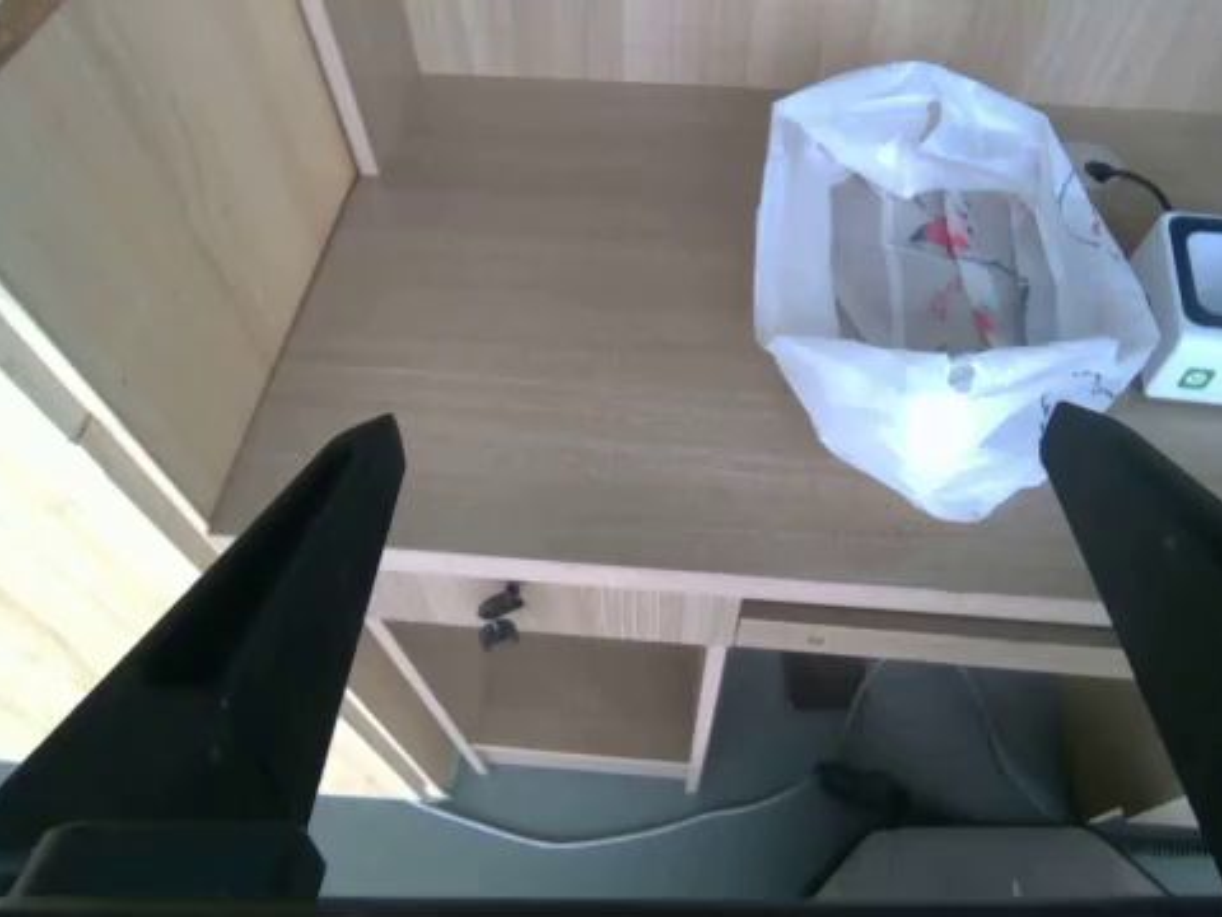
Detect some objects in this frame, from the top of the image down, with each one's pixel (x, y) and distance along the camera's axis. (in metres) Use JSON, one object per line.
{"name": "white plastic bag", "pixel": [935, 271], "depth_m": 0.615}
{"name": "small black object", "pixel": [877, 793], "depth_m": 1.103}

